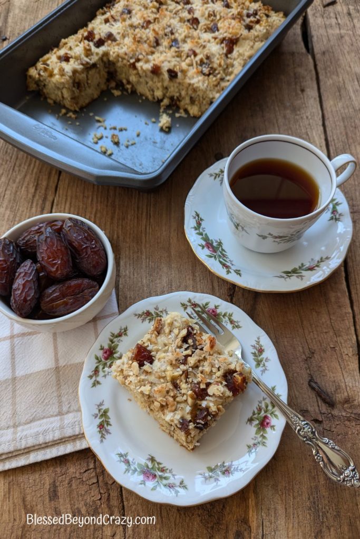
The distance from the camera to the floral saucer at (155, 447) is 43.5cm.
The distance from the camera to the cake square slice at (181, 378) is 43.1cm.
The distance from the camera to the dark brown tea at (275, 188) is 49.8cm.
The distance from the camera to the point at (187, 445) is 42.1cm.
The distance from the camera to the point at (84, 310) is 45.5cm.
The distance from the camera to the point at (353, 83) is 62.1cm.
